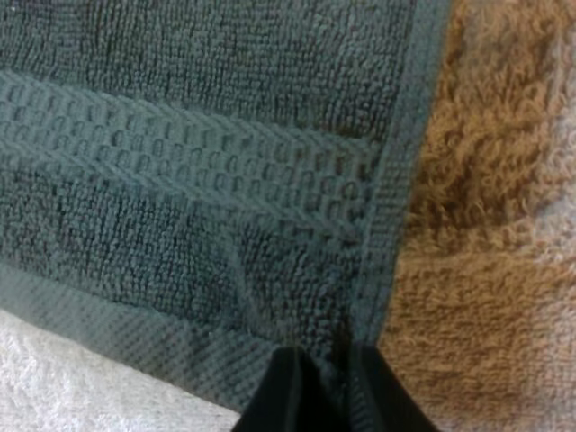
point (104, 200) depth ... 15.4 centimetres
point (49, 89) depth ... 15.6 centimetres
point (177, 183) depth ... 14.6 centimetres
